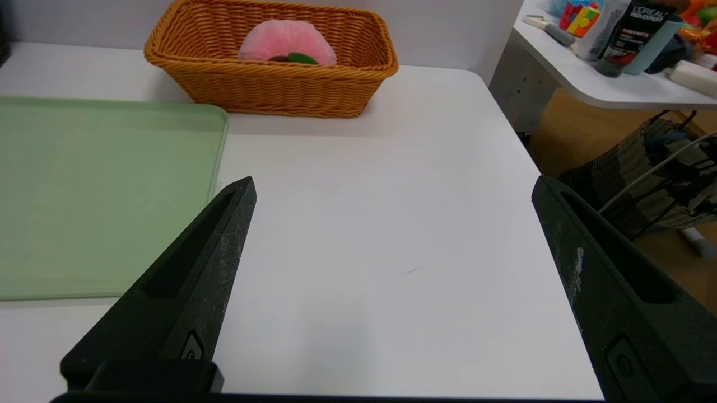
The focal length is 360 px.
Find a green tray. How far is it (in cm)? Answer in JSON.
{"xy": [110, 161], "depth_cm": 39.3}
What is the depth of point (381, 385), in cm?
27.8
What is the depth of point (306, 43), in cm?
43.5
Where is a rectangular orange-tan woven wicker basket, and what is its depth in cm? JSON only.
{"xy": [203, 28], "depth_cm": 52.3}
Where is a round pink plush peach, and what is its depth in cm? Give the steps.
Position in the image: (280, 37)
Opposite edges: (245, 38), (328, 43)
Apparent span = √((328 − 245)² + (43 − 38)²) = 83 px
Real span ≈ 10.0 cm
Depth = focal length × real span ÷ apparent span = 360 × 10.0 ÷ 83 = 43.4 cm
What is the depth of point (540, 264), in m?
0.37
